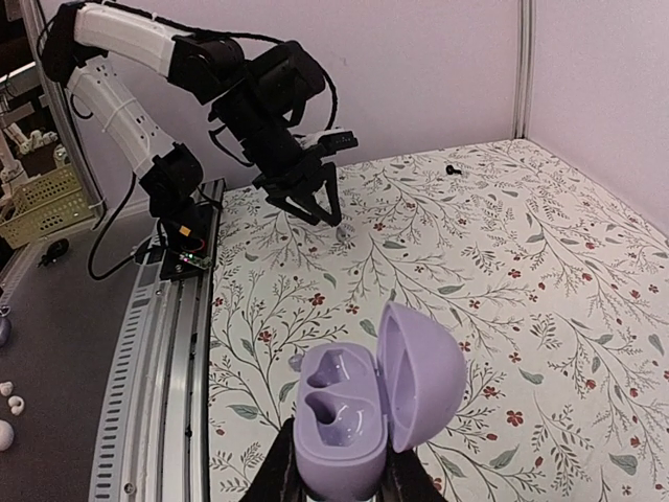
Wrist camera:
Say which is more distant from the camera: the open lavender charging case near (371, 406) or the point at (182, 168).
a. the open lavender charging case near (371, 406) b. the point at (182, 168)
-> b. the point at (182, 168)
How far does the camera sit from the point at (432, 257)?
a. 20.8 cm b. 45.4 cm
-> b. 45.4 cm
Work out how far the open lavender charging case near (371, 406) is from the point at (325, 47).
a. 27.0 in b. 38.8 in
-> a. 27.0 in
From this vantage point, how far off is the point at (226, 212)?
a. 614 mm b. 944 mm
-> a. 614 mm
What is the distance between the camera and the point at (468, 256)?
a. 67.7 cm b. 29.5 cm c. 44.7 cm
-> c. 44.7 cm
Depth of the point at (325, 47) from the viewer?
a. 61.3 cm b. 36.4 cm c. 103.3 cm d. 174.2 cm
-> a. 61.3 cm
